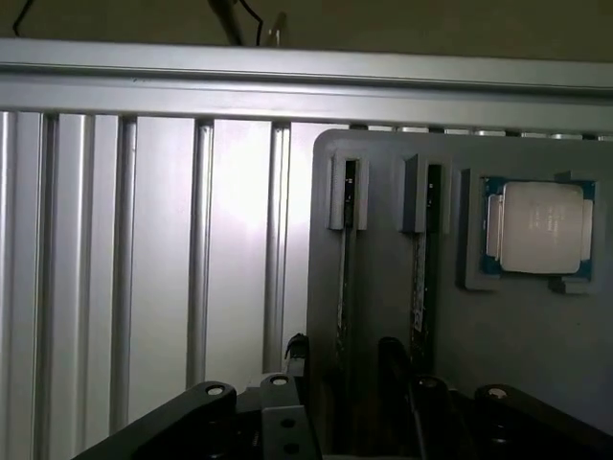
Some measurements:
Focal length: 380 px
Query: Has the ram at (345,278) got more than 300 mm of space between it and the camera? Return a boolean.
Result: false
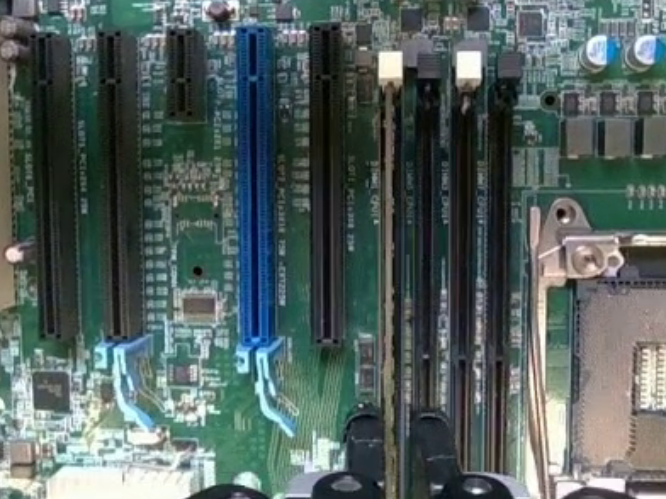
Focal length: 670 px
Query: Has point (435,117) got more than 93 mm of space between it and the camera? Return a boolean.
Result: true
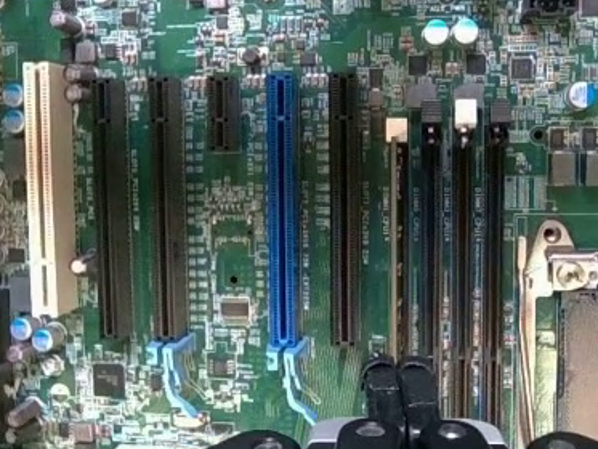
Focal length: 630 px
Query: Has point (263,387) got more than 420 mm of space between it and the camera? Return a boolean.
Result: false
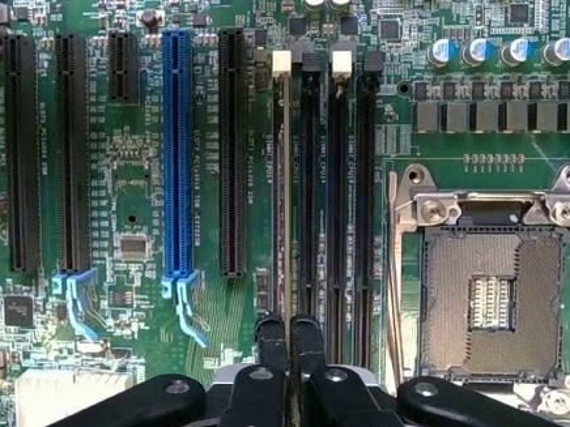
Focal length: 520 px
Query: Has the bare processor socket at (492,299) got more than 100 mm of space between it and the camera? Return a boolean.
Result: true
